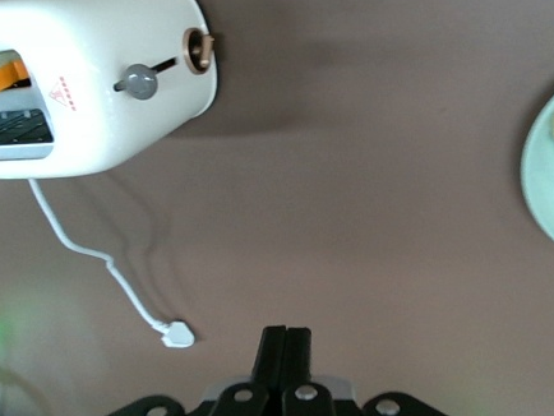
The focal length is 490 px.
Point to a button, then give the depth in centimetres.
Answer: column 139, row 81, 33.0cm
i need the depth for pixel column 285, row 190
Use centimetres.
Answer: 50.8cm.
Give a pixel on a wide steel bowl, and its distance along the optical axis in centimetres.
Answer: Not visible.
